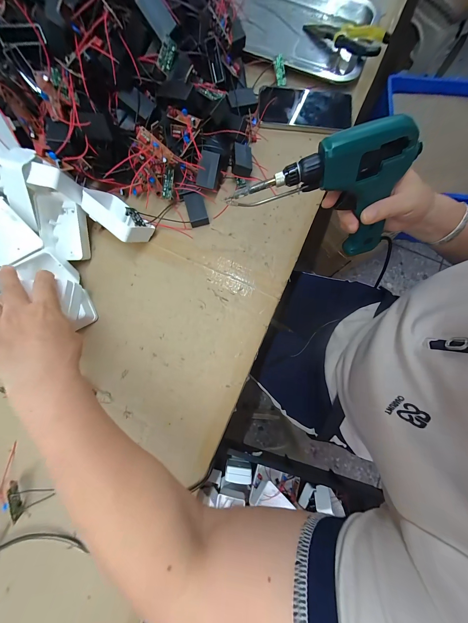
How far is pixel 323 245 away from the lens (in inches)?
37.91

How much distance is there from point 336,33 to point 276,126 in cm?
22.2

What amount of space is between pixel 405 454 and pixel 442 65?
180.8cm

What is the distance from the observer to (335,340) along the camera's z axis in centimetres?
41.0

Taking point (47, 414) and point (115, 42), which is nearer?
point (47, 414)

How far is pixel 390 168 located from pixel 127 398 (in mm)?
407

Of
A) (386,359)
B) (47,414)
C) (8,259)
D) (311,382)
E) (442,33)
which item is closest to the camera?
(47,414)

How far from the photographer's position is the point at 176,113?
31.3cm

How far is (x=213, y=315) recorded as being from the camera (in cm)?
32.6

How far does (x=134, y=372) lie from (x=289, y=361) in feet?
1.038

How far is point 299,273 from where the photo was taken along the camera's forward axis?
0.563 metres

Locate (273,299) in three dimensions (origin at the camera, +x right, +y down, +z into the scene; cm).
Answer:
(6.0, -1.8, 33.3)

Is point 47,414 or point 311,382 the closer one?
point 47,414

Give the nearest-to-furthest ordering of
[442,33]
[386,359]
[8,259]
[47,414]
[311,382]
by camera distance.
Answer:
[47,414] < [386,359] < [8,259] < [311,382] < [442,33]

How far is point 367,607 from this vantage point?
11.0 centimetres

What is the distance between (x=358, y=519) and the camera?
0.500 ft

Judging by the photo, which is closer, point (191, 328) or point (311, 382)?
point (191, 328)

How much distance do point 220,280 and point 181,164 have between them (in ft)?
0.593

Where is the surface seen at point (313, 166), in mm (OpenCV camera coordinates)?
(76, -139, 213)

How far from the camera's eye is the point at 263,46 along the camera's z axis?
1.416ft

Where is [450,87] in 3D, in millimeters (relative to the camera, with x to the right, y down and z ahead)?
(947, -982, 975)

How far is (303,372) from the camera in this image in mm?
473

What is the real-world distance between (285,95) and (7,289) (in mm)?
518
